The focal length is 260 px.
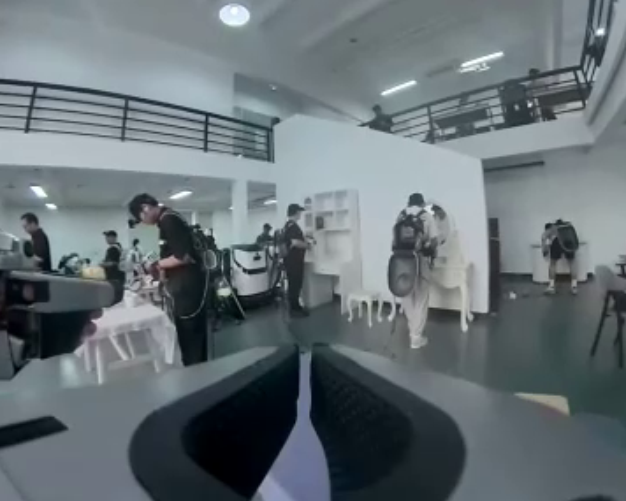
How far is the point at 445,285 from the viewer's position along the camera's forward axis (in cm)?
305.9

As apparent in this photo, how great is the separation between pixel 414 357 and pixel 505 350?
942 millimetres

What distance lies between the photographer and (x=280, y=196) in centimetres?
519.1

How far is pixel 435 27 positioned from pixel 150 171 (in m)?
7.000

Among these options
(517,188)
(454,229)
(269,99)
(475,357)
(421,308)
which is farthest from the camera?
(269,99)

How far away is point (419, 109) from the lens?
4.766 meters

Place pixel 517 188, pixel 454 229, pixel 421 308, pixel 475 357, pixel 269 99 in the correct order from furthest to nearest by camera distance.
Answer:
pixel 269 99
pixel 517 188
pixel 454 229
pixel 421 308
pixel 475 357

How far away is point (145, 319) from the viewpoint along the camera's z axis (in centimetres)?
164.7

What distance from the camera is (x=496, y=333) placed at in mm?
2720

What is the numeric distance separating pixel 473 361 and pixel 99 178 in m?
5.937

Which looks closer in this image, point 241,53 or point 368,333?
point 368,333

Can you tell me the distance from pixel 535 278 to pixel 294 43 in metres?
7.603

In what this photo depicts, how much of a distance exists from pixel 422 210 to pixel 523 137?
9.109 ft

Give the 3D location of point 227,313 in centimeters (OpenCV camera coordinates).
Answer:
(-135.1, 103.3, 413.5)

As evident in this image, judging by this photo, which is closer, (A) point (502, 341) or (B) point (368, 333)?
(A) point (502, 341)

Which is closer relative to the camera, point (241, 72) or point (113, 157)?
point (113, 157)

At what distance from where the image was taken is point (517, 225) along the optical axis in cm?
454.0

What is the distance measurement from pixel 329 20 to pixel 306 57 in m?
1.380

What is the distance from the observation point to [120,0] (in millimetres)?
2931

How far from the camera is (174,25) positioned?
373.7 cm

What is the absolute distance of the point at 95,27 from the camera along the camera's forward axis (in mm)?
2833

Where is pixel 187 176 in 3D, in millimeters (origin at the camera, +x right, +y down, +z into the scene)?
(-2231, -1261, 4268)

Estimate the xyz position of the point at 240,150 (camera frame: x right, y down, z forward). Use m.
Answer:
(-1.571, -2.119, 5.255)
